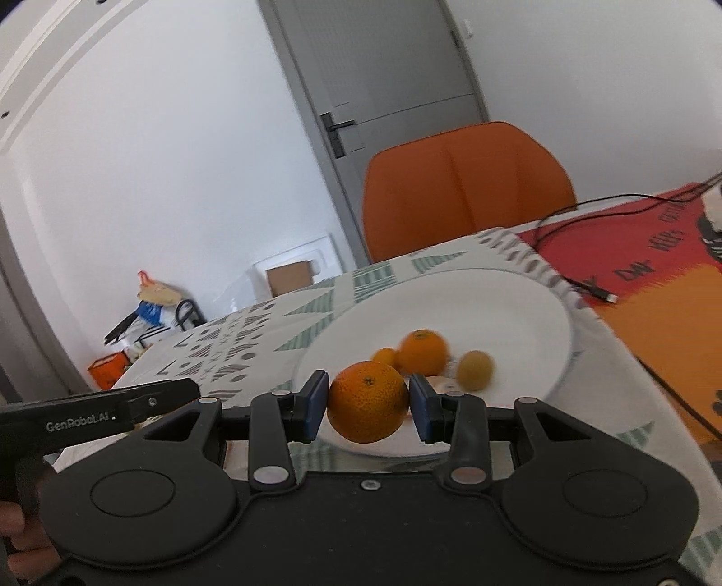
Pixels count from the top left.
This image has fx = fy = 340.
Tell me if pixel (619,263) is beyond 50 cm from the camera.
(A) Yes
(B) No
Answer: B
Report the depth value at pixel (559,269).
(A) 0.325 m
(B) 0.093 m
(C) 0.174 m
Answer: A
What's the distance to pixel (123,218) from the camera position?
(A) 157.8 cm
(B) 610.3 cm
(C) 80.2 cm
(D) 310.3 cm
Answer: A
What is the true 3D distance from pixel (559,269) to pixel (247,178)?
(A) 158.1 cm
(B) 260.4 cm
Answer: A
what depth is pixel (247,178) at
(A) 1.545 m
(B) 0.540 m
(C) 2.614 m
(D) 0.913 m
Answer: A
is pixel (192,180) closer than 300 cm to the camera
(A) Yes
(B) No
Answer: A
